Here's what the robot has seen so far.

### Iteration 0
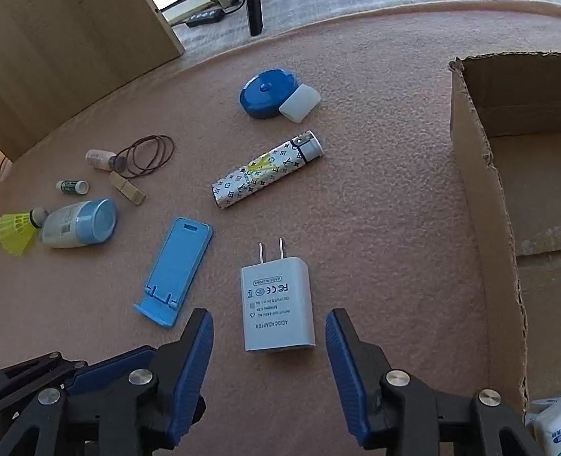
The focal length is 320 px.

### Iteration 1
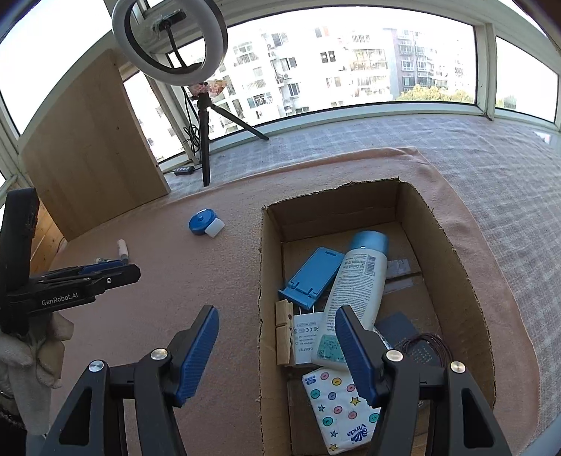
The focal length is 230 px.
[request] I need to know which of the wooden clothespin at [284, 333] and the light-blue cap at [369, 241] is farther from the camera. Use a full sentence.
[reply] Between the wooden clothespin at [284, 333] and the light-blue cap at [369, 241], the object deeper in the scene is the light-blue cap.
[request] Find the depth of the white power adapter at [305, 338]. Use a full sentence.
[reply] The white power adapter at [305, 338] is at a depth of 7.2 in.
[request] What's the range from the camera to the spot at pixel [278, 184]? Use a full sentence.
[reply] The distance from the camera to the spot at pixel [278, 184] is 15.4 in.
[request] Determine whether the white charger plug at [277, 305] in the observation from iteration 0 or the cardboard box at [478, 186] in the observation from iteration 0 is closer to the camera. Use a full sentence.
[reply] Of the white charger plug at [277, 305] in the observation from iteration 0 and the cardboard box at [478, 186] in the observation from iteration 0, the shallower in depth is the cardboard box.
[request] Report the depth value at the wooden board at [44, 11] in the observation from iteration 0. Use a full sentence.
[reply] Looking through the camera, the wooden board at [44, 11] in the observation from iteration 0 is about 10.9 in away.
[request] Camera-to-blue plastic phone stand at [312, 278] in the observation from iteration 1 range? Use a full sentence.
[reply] From the lens, the blue plastic phone stand at [312, 278] in the observation from iteration 1 is about 9.1 in away.
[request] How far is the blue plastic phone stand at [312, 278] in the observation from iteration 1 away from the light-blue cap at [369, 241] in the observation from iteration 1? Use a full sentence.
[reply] The actual distance between the blue plastic phone stand at [312, 278] in the observation from iteration 1 and the light-blue cap at [369, 241] in the observation from iteration 1 is close to 2.8 in.
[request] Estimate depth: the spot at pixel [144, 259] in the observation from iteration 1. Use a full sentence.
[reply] The camera sees the spot at pixel [144, 259] in the observation from iteration 1 at a depth of 14.2 in.
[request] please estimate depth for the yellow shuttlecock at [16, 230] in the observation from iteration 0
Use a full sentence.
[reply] Measured from the camera, the yellow shuttlecock at [16, 230] in the observation from iteration 0 is 12.2 in away.
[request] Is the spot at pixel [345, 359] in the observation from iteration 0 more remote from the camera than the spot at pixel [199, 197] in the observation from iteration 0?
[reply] no
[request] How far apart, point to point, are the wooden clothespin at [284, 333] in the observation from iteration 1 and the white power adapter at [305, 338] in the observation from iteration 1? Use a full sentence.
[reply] The wooden clothespin at [284, 333] in the observation from iteration 1 and the white power adapter at [305, 338] in the observation from iteration 1 are 0.8 in apart.
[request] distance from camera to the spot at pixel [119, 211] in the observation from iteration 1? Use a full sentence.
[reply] The spot at pixel [119, 211] in the observation from iteration 1 lies at roughly 20.7 in from the camera.
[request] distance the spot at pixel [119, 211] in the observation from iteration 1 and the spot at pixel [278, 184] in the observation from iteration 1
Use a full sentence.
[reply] From the spot at pixel [119, 211] in the observation from iteration 1 to the spot at pixel [278, 184] in the observation from iteration 1 it is 18.1 in.
